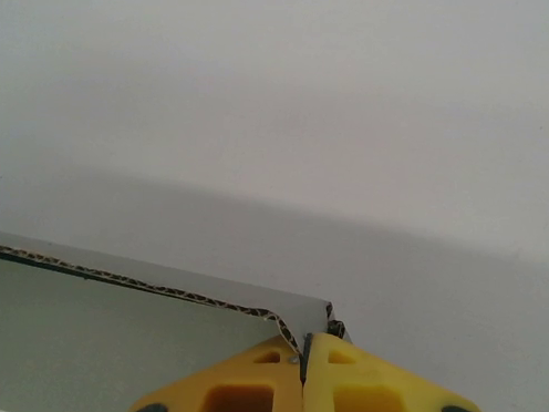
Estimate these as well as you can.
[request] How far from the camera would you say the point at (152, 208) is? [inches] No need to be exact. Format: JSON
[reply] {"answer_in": 11}
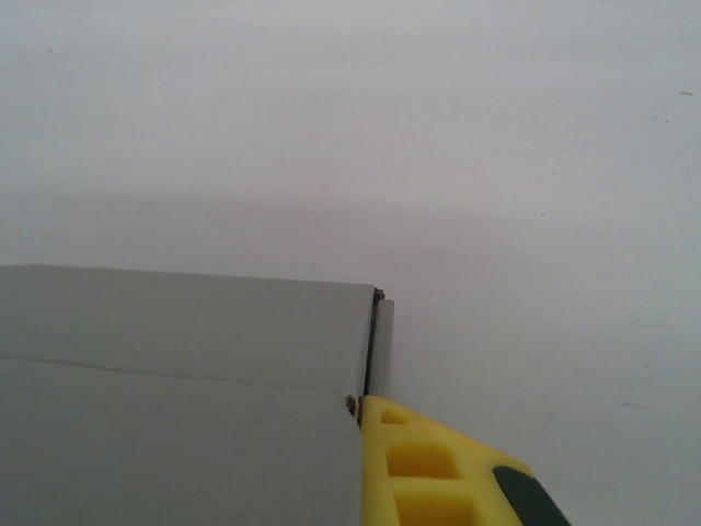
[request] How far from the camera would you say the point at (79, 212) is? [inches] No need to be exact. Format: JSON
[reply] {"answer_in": 9}
